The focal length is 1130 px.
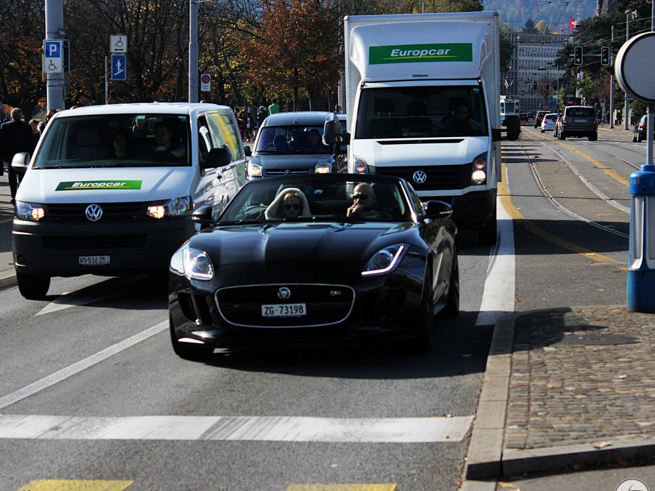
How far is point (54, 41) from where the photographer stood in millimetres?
19144

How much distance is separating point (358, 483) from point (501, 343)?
121 inches

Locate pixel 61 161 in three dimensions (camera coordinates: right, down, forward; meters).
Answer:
(-2.90, -0.92, 12.30)

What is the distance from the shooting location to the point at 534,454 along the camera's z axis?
5164 mm

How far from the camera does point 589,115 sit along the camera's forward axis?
223ft

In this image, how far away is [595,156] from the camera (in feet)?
149

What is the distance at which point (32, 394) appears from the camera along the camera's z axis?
724cm

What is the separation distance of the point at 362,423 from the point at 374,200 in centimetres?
333

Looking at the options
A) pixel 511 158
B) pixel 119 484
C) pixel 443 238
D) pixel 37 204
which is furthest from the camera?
pixel 511 158

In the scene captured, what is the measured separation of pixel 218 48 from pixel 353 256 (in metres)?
62.5

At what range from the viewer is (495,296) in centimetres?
1113

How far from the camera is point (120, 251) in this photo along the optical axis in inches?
443

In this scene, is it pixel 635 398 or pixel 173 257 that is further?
pixel 173 257

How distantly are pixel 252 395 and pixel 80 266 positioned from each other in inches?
185

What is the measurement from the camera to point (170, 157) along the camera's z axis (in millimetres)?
12404

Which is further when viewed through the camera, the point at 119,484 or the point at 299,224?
the point at 299,224

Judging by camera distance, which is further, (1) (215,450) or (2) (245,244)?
(2) (245,244)

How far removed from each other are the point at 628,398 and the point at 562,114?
227 ft

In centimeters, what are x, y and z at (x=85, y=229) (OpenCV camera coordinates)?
(-241, -16, 1125)

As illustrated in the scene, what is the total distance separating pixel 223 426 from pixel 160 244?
524 centimetres

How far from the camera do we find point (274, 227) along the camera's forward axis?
8.74m

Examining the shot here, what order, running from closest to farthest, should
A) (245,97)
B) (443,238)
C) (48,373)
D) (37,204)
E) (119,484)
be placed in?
(119,484) → (48,373) → (443,238) → (37,204) → (245,97)

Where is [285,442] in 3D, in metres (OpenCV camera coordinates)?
(-0.22, 1.03, 5.93)
